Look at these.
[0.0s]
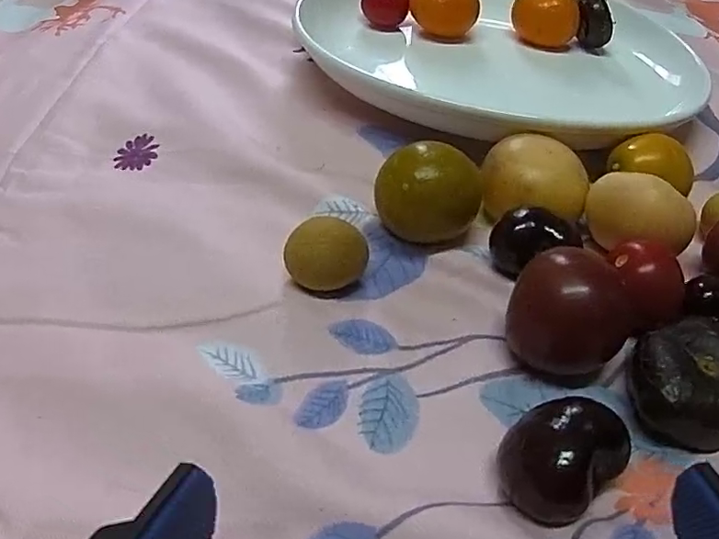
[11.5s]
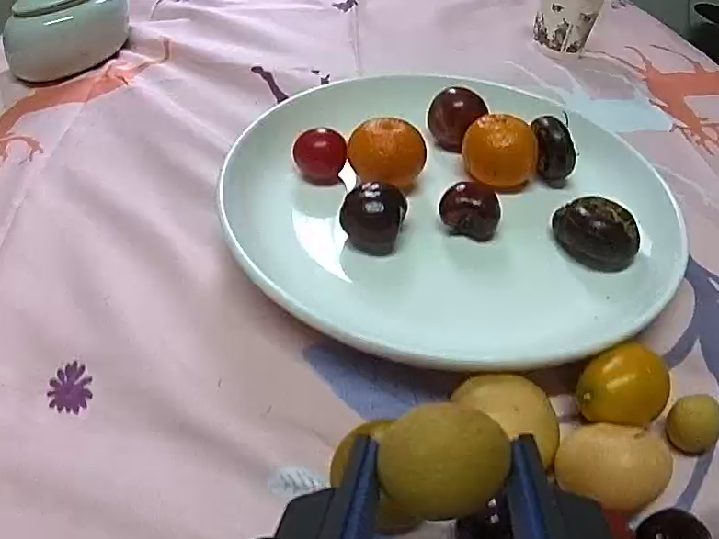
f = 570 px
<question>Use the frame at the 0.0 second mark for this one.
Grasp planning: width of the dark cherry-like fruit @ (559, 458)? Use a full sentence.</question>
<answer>To fit around the dark cherry-like fruit @ (559, 458), the fingers should spread 3.7 cm.</answer>
